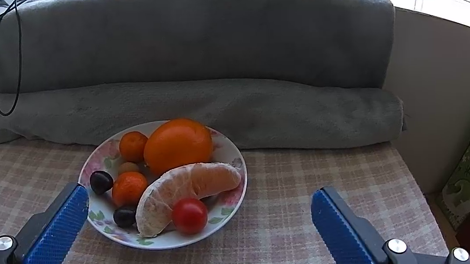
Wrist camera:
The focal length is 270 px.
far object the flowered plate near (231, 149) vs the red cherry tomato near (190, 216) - The flowered plate.
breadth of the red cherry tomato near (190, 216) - 0.03 metres.
